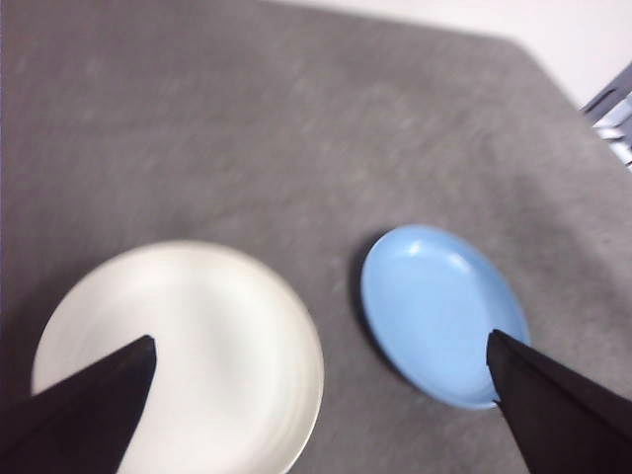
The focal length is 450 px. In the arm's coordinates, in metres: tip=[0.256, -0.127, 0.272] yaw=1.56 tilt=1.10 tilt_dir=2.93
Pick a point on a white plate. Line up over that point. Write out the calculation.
White plate: at (233, 400)
Spot straight below the gripper: below the image
Offset right in the image ≈ 0.021 m
Offset up in the image ≈ 0.073 m
Image right, in the arm's axes = (cos(yaw), sin(yaw)) = (cos(1.56), sin(1.56)) = (0.011, 1.000)
Image up, in the arm's axes = (-sin(yaw), cos(yaw)) = (-1.000, 0.011)
Move = offset right × image right + offset up × image up = 0.021 × (0.011, 1.000) + 0.073 × (-1.000, 0.011) = (-0.073, 0.022) m
Goal = tip + move = (0.256, -0.127) + (-0.073, 0.022) = (0.183, -0.105) m
Length of the move = √((-0.073)² + 0.022²) = 0.076 m
Lined up already (within 0.02 m)? 0.076 ≥ 0.02, so no
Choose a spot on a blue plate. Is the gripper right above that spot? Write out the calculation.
Blue plate: at (435, 296)
Spot straight below the gripper: below the image
Offset right in the image ≈ 0.228 m
Offset up in the image ≈ 0.212 m
Image right, in the arm's axes = (cos(yaw), sin(yaw)) = (cos(1.56), sin(1.56)) = (0.011, 1.000)
Image up, in the arm's axes = (-sin(yaw), cos(yaw)) = (-1.000, 0.011)
Move = offset right × image right + offset up × image up = 0.228 × (0.011, 1.000) + 0.212 × (-1.000, 0.011) = (-0.209, 0.230) m
Goal = tip + move = (0.256, -0.127) + (-0.209, 0.230) = (0.047, 0.103) m
Length of the move = √((-0.209)² + 0.230²) = 0.311 m
Lined up (within 0.02 m)? 0.311 ≥ 0.02, so no
